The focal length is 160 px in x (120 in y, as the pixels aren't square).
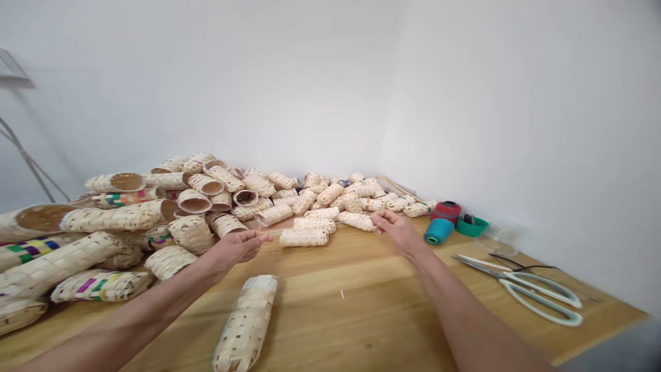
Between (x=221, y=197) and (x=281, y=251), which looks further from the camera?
(x=221, y=197)

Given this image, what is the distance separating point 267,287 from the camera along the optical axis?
0.26m

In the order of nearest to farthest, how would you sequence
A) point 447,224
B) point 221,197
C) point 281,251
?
point 281,251, point 447,224, point 221,197

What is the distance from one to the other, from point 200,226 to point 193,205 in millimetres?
138

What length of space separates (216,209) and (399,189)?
0.69 meters

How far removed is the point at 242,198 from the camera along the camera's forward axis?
582 millimetres

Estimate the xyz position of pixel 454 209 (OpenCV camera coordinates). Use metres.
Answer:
(0.364, 0.087, 0.470)

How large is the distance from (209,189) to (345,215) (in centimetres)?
42.1

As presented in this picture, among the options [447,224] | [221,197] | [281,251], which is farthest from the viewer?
[221,197]

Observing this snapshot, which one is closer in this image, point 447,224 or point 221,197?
point 447,224

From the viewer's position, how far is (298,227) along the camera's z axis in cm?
43.7

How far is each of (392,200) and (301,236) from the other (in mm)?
366

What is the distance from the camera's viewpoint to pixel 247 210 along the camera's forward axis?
51.5cm

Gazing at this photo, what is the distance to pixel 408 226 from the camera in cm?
29.8

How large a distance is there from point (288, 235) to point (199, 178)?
34.0 cm

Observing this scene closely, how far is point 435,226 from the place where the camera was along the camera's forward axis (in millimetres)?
433

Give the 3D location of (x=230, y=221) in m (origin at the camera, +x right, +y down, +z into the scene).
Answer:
(-0.261, 0.122, 0.432)

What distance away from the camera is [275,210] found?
20.02 inches

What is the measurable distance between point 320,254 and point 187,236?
0.30 m

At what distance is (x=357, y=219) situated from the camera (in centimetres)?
46.4

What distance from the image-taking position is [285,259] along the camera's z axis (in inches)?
14.41

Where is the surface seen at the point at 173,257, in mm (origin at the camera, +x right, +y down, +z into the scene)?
(-302, 182, 319)

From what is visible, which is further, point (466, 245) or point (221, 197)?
point (221, 197)
